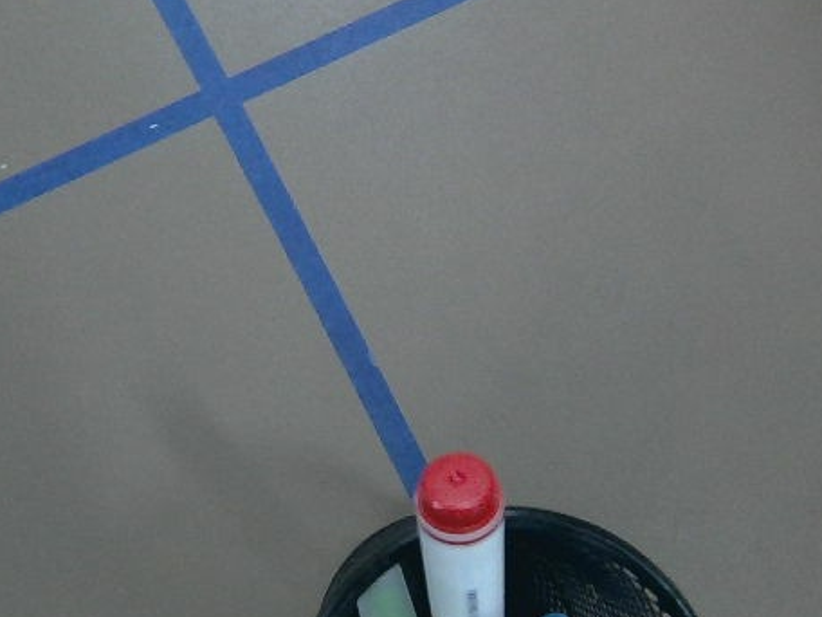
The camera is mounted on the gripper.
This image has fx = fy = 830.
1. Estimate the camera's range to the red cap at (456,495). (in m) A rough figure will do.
0.14 metres
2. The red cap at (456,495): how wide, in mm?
15 millimetres
